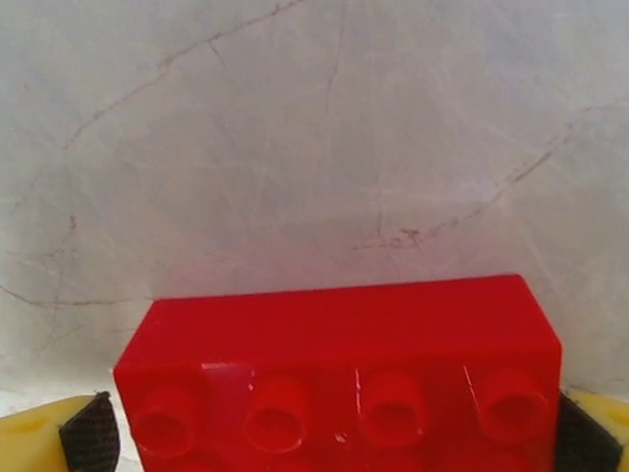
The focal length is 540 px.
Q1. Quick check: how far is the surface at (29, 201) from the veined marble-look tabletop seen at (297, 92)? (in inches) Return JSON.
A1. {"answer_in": 1.9}

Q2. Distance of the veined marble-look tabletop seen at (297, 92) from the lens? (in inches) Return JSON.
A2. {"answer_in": 3.1}

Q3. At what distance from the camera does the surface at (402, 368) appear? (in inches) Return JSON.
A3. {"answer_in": 3.0}

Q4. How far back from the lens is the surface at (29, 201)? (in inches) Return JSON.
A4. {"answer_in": 3.4}

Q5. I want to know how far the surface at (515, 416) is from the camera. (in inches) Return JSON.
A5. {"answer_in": 2.9}

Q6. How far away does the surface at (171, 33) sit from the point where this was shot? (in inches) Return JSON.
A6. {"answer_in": 3.0}

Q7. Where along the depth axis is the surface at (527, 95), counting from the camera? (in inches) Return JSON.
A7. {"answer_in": 3.0}

